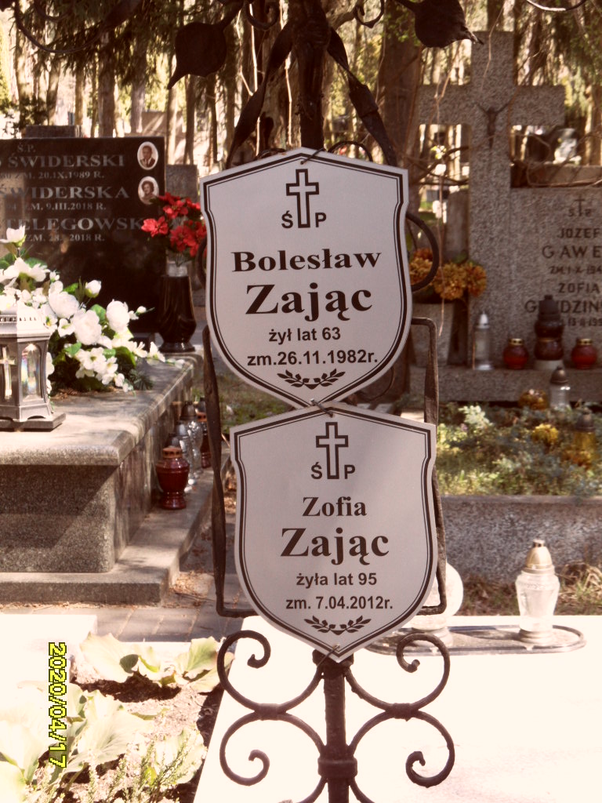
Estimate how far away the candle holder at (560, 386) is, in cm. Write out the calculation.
Edge pixels: (560, 366), (560, 412)
Actual span ≈ 18.8 cm
Span in pixels = 412 − 366 = 46 px
Focal length ≈ 1860 px
Depth = focal length × actual span ÷ span in pixels = 1860 × 18.8 ÷ 46 = 760.2 cm
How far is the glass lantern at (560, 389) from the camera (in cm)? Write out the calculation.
Edge pixels: (559, 366), (559, 412)
Actual span ≈ 18.9 cm
Span in pixels = 412 − 366 = 46 px
Depth = focal length × actual span ÷ span in pixels = 1860 × 18.9 ÷ 46 = 764.2 cm
